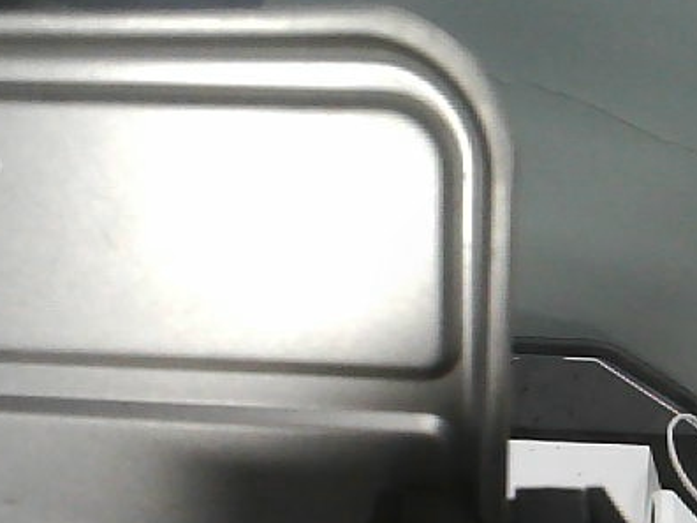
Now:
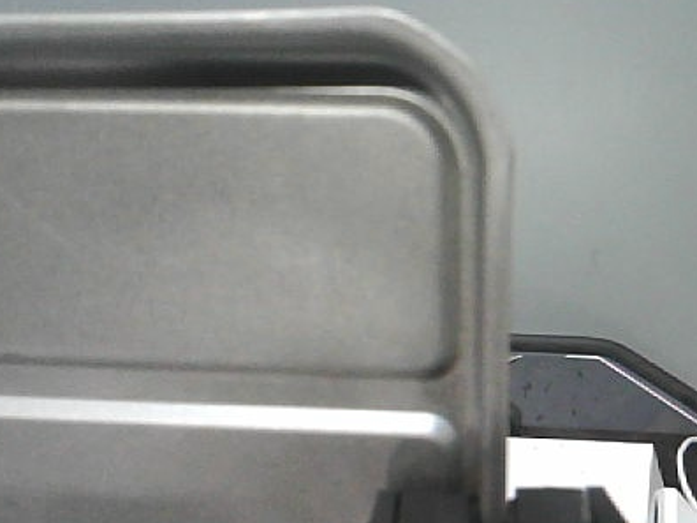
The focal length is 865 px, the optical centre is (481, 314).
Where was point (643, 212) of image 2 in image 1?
[640, 214]
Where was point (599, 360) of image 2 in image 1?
[596, 361]
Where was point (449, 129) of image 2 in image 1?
moved
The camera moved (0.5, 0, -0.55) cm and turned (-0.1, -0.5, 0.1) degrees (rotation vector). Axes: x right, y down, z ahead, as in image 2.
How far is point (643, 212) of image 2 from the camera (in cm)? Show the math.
Same point in image 1: (640, 214)
Lens distortion: small
With the camera's turn undone = (640, 214) rotated by (0.1, 0.5, -0.1) degrees = (648, 212)
Shift in x = 648 − 643 = 5 px, too small to triangulate
Depth ≈ 97.1 cm
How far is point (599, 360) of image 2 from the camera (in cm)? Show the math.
Same point in image 1: (596, 361)
Lens distortion: small
With the camera's turn undone = (596, 361) rotated by (0.1, 0.5, -0.1) degrees = (604, 359)
Shift in x = 604 − 599 = 5 px, too small to triangulate
Depth ≈ 110.1 cm
